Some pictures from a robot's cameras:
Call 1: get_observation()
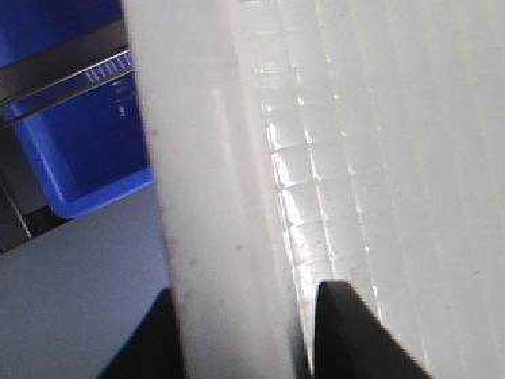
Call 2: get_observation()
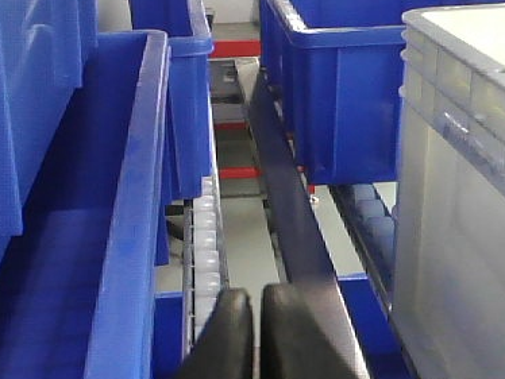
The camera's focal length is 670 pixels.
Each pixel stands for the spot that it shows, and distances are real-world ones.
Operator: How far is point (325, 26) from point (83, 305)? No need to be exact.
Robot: approx. 68 cm
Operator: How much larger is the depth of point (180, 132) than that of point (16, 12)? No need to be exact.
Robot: approx. 29 cm
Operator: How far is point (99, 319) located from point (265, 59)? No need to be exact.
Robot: approx. 77 cm
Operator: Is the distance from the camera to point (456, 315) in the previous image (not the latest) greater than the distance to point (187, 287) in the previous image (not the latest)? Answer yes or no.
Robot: yes
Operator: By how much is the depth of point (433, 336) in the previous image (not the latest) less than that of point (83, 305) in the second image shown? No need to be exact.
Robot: 17 cm
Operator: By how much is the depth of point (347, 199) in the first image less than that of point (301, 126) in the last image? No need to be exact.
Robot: 38 cm
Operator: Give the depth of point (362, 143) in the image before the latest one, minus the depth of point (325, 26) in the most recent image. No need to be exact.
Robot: -73 cm
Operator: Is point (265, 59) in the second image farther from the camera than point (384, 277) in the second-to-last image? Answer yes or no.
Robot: yes
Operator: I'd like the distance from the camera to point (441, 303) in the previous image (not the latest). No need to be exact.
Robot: approx. 31 cm
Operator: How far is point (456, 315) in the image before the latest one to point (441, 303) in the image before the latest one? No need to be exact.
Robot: approx. 1 cm
